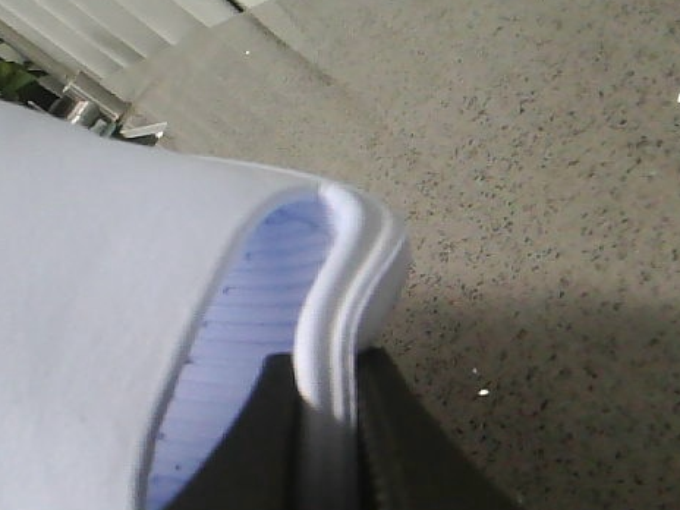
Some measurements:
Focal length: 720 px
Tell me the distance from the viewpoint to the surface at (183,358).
Approx. 0.121m.
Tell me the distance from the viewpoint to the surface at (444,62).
Approx. 0.445m.
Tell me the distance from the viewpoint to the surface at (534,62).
Approx. 0.372m.
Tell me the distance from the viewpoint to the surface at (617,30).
Approx. 0.336m.
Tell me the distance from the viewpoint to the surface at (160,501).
Approx. 0.152m.
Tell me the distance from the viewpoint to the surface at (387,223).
Approx. 0.116m.
